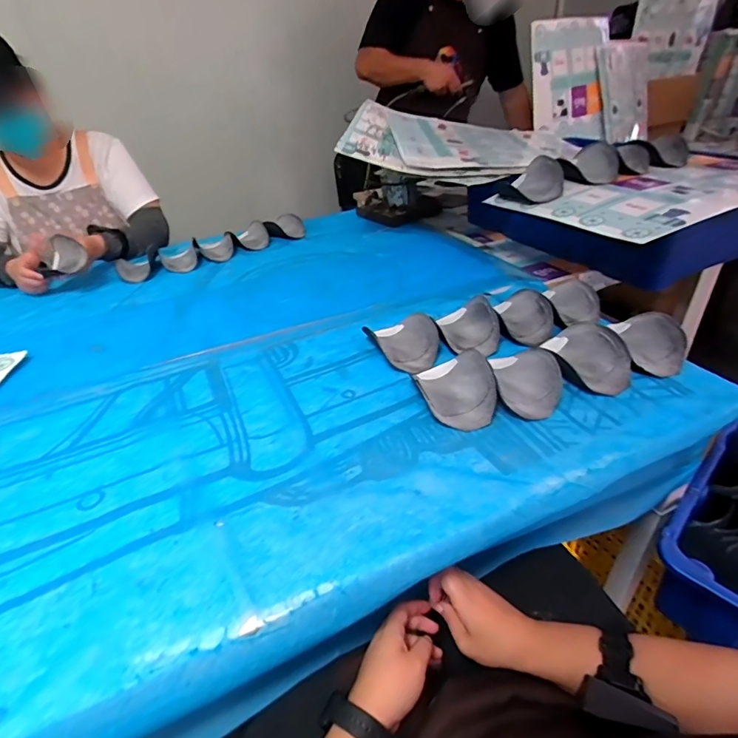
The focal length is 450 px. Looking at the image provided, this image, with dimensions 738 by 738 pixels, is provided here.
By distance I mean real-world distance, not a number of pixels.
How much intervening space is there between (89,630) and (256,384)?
37.6 cm

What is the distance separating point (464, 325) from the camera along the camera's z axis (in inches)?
31.37

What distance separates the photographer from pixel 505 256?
108.4cm

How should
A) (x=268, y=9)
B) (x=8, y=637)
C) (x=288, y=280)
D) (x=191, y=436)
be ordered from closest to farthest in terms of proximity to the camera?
(x=8, y=637) < (x=191, y=436) < (x=288, y=280) < (x=268, y=9)

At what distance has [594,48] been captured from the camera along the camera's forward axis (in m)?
1.317

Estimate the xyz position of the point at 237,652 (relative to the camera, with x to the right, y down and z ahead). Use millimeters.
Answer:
(-113, 243, 384)

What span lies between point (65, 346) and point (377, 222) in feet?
3.016

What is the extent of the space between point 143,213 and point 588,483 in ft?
4.573

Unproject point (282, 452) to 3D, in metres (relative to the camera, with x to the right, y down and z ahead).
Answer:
(-0.112, 0.107, 0.576)

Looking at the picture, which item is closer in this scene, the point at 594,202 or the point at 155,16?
the point at 594,202

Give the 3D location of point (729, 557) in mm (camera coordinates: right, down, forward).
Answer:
(564, 296, 700)

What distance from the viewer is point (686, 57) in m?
1.545

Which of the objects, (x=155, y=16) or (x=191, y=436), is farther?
(x=155, y=16)

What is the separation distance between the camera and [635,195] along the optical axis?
2.730ft

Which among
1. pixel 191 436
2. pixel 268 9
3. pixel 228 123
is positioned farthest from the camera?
pixel 228 123

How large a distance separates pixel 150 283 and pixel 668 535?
3.796 feet

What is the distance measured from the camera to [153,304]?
98.7cm

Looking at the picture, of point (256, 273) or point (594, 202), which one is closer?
point (594, 202)

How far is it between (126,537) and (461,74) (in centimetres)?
174.0

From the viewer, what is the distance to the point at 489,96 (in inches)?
67.33

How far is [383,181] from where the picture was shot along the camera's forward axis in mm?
1344

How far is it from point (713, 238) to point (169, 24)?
8.022 ft

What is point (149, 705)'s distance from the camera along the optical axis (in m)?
0.362
